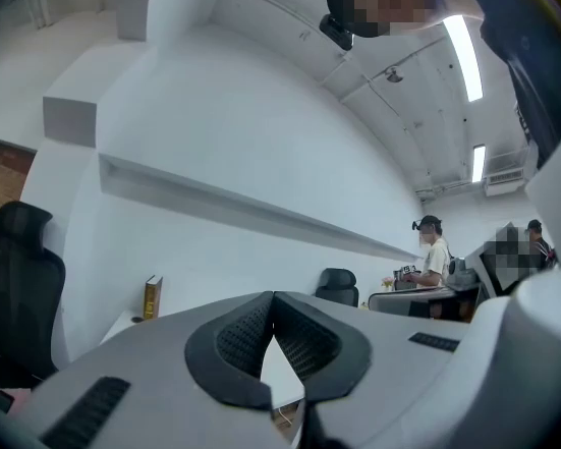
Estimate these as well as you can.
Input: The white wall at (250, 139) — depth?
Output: about 817 millimetres
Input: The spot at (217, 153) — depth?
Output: about 704 millimetres
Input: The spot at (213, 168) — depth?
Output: about 690 millimetres
